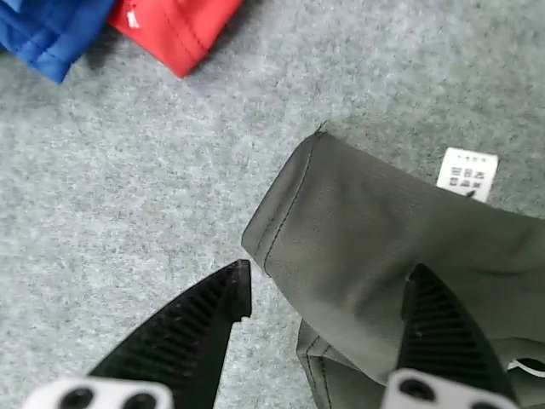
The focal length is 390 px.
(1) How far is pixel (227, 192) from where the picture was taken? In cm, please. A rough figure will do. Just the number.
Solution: 18
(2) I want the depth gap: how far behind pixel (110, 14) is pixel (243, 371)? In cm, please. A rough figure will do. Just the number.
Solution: 4
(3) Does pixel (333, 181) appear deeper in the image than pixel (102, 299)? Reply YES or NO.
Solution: NO
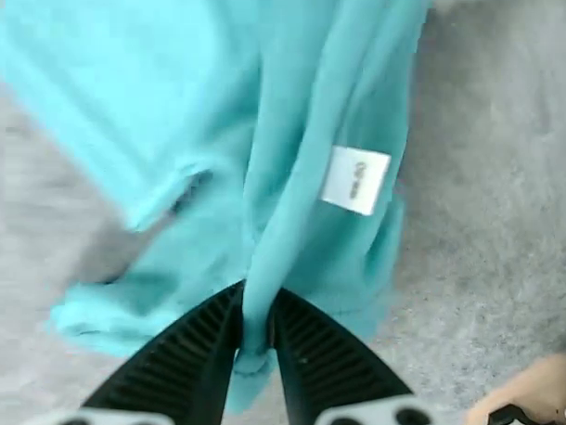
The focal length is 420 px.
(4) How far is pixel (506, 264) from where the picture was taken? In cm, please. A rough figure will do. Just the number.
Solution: 20
